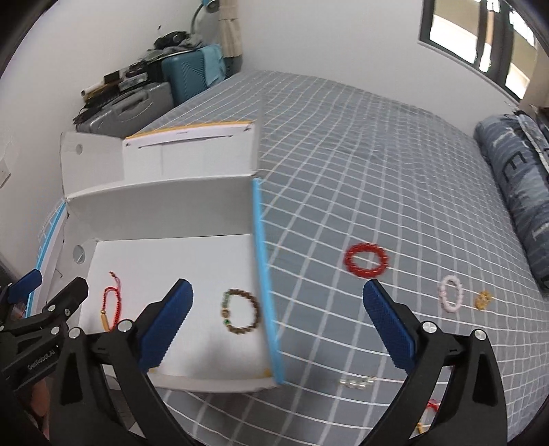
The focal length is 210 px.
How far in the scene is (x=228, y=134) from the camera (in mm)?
444

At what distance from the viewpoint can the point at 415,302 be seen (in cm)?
27.1

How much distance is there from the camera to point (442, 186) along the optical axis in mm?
511

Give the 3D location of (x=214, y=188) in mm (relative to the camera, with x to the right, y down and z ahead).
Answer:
(-85, -44, 263)

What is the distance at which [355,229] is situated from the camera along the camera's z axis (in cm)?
37.0

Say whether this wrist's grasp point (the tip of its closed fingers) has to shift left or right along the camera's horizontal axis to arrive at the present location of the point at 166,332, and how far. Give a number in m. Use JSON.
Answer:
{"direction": "left", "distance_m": 0.052}

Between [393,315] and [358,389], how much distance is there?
21.3 centimetres

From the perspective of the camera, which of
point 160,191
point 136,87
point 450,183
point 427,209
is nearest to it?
point 160,191

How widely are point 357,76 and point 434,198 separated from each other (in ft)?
2.59

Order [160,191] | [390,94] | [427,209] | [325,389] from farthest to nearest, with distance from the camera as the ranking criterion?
[390,94] → [427,209] → [160,191] → [325,389]

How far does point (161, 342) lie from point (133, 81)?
40.90 inches

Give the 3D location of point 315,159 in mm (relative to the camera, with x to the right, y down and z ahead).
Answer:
(91, -165, 522)

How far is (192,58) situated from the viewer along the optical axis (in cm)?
72.5

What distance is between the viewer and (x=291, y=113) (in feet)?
2.35

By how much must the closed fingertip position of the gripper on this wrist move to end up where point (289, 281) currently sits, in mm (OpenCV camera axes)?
(11, 47, 166)

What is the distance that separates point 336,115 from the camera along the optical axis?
2.415 feet

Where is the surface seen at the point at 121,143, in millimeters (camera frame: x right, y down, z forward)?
(-401, -201, 395)

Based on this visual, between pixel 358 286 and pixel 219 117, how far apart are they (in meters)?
0.70

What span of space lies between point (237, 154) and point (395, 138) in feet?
1.92

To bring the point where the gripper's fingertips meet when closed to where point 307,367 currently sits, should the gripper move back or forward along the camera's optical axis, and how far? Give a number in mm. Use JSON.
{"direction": "forward", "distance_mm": 89}

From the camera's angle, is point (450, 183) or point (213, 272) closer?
point (213, 272)

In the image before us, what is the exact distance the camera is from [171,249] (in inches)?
12.30

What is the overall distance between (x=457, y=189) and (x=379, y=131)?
0.36 m

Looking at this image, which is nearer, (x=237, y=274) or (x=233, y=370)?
(x=233, y=370)

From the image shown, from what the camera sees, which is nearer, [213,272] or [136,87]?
[213,272]

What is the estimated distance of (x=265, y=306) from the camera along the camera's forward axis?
0.527 feet

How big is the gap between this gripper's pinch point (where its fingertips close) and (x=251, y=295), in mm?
166
